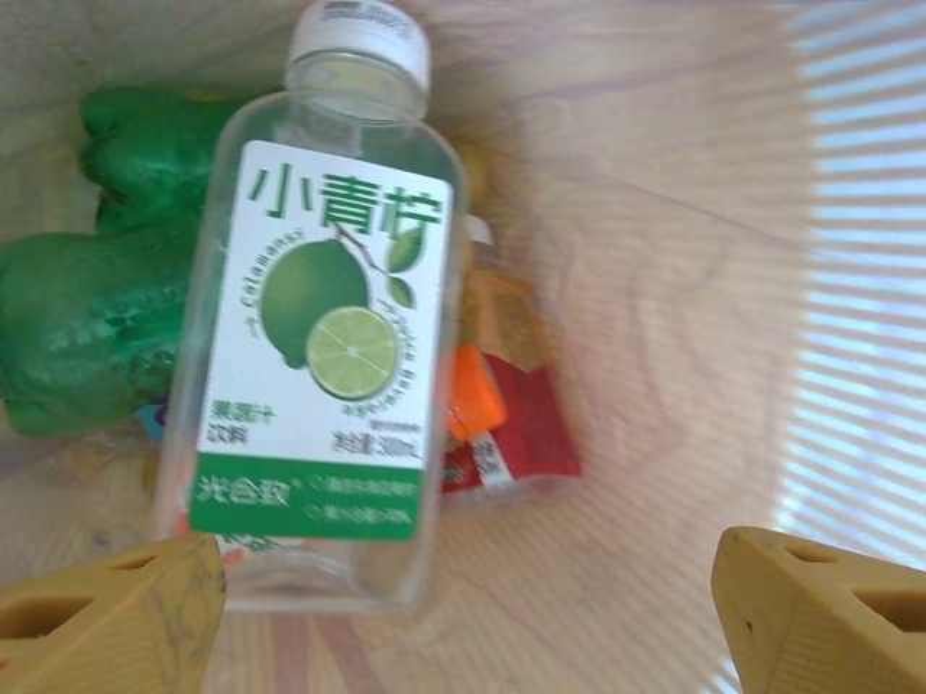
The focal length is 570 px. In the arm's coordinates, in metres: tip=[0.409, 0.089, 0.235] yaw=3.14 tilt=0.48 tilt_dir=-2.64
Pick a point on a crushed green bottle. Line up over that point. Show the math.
Crushed green bottle: at (87, 289)
Where the gripper would land: (381, 452)
Offset right in the image ≈ -0.068 m
Offset up in the image ≈ 0.038 m
Image right, in the arm's axes = (cos(yaw), sin(yaw)) = (cos(3.14), sin(3.14)) = (-1.000, 0.002)
Image up, in the arm's axes = (-sin(yaw), cos(yaw)) = (-0.002, -1.000)
Move = offset right × image right + offset up × image up = -0.068 × (-1.000, 0.002) + 0.038 × (-0.002, -1.000) = (0.068, -0.038) m
Target = tip + move = (0.409, 0.089) + (0.068, -0.038) = (0.477, 0.051) m
Distance to move = √(0.068² + (-0.038)²) = 0.078 m
Lined up to begin with (within 0.02 m)? 0.078 ≥ 0.02, so no
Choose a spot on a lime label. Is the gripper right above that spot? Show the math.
Lime label: at (326, 333)
Where the gripper would land: (381, 452)
Offset right in the image ≈ -0.010 m
Offset up in the image ≈ 0.030 m
Image right, in the arm's axes = (cos(yaw), sin(yaw)) = (cos(3.14), sin(3.14)) = (-1.000, 0.002)
Image up, in the arm's axes = (-sin(yaw), cos(yaw)) = (-0.002, -1.000)
Move = offset right × image right + offset up × image up = -0.010 × (-1.000, 0.002) + 0.030 × (-0.002, -1.000) = (0.010, -0.030) m
Target = tip + move = (0.409, 0.089) + (0.010, -0.030) = (0.419, 0.059) m
Distance to move = √(0.010² + (-0.030)²) = 0.032 m
Lined up (within 0.02 m)? 0.032 ≥ 0.02, so no
